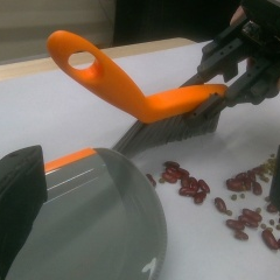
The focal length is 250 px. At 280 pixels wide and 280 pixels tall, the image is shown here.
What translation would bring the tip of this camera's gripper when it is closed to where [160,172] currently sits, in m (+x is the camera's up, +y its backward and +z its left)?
(-0.025, -0.138, -0.013)

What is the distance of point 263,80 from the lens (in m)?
0.23

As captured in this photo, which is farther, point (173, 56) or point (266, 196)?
point (173, 56)

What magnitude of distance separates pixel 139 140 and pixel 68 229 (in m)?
0.11

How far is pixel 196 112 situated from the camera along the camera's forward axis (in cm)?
23.8

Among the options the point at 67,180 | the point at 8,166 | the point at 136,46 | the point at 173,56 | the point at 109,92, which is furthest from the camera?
the point at 136,46

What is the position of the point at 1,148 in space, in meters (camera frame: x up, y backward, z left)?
(-0.009, -0.242, 0.136)

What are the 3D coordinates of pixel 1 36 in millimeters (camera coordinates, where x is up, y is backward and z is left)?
(541, -1285, 724)

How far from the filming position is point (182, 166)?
26.3 cm

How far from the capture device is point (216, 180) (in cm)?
25.4

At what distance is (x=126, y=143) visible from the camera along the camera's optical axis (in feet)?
0.82

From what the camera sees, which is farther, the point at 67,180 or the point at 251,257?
the point at 67,180

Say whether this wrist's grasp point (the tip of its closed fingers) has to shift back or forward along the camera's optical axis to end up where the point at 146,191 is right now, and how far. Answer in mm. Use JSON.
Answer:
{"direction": "forward", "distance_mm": 79}

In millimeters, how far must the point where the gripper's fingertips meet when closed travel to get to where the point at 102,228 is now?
104

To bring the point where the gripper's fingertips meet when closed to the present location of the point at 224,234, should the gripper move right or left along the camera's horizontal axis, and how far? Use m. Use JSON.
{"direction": "right", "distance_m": 0.061}

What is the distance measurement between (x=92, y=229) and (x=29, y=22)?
1.46 metres

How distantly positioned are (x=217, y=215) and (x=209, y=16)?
116.5 centimetres

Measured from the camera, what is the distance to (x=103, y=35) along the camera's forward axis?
1702 millimetres

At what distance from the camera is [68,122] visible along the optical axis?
0.963 ft

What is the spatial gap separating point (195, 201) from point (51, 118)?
0.19 m

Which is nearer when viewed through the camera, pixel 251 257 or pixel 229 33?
pixel 251 257

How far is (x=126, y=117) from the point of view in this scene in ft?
1.06

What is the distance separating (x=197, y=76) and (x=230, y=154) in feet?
0.32

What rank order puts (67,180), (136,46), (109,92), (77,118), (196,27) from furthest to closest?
1. (196,27)
2. (136,46)
3. (77,118)
4. (67,180)
5. (109,92)

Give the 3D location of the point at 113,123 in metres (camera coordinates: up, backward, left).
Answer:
(0.021, -0.306, 0.032)

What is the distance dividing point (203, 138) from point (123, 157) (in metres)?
0.13

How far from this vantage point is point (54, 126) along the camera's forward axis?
0.28 metres
